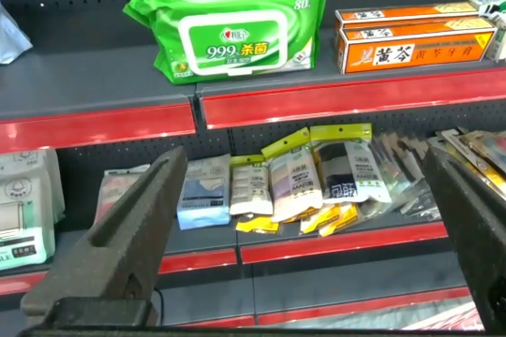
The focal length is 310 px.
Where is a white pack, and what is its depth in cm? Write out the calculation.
Pixel: (250, 197)
Edges: (231, 184), (268, 184)
Size in pixels = 268 - 231 = 37 px
Real size ≈ 8.7 cm
Depth = focal length · real size / size in pixels = 310 · 8.7 / 37 = 72.9 cm
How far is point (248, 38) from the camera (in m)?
0.337
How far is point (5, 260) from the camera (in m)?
0.658
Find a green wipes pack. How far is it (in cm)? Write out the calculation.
Pixel: (223, 37)
Edges: (157, 42), (317, 42)
Size in pixels = 317 - 157 = 160 px
Real size ≈ 18.3 cm
Depth = focal length · real size / size in pixels = 310 · 18.3 / 160 = 35.5 cm
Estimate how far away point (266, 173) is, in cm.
76.8
